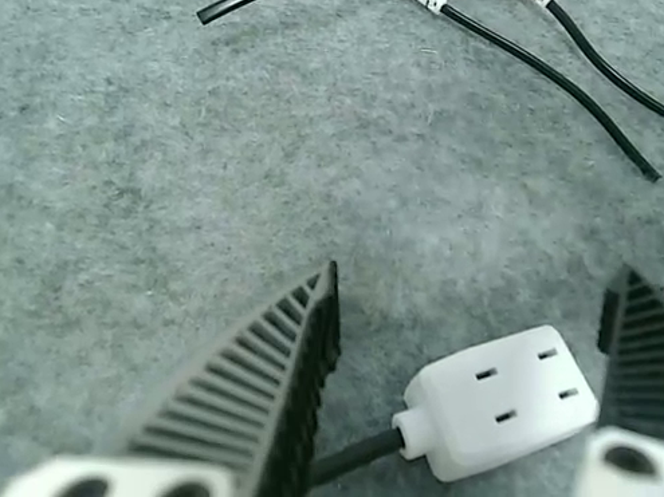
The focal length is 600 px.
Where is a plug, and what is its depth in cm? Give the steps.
Location: (507, 397)
Edges: (404, 439), (578, 368)
Size in the image = sqrt((578 - 404)^2 + (439 - 368)^2) = 188 px
Physical size ≈ 5.6 cm
Depth = focal length * physical size / size in the image = 600 * 5.6 / 188 = 17.9 cm
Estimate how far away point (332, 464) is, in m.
0.153
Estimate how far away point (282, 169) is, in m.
0.219
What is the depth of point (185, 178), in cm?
20.6
